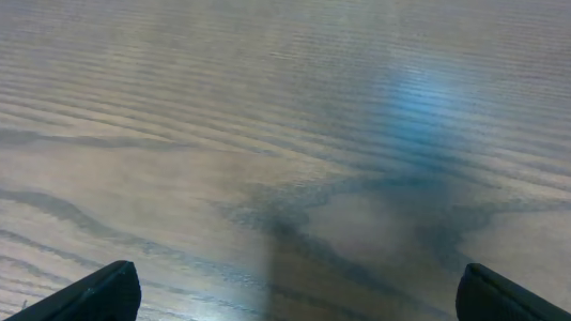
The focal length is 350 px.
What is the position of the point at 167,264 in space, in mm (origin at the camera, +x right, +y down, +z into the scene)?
(-68, 60, 201)

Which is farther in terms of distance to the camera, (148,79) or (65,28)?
(65,28)

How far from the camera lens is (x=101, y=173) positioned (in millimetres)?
229

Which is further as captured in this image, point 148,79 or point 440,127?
point 148,79

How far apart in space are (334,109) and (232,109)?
6.9 centimetres

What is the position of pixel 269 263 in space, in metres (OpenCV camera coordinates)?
(-0.009, 0.058, 0.195)

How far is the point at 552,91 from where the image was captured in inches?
8.61

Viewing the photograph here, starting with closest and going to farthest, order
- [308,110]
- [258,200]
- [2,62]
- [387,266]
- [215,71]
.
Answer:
[387,266]
[258,200]
[308,110]
[215,71]
[2,62]

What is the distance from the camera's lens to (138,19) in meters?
0.282

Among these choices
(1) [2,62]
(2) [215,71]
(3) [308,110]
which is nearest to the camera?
(3) [308,110]

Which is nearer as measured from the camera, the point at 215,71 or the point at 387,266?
the point at 387,266

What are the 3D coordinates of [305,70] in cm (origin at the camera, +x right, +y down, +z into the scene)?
(1.4, -6.4, 24.5)

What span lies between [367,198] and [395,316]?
64 mm

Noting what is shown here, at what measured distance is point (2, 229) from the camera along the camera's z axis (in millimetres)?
220

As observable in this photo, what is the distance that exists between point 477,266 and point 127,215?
0.194 m

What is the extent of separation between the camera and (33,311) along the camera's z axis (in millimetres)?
67

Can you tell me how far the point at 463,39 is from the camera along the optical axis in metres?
0.242

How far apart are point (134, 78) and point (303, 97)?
0.127 m

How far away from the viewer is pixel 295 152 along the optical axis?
8.69 inches

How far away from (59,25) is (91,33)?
33mm

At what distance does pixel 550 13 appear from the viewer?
0.244 metres

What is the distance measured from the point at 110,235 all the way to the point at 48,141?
8.9 centimetres

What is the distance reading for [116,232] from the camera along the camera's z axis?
0.694 feet
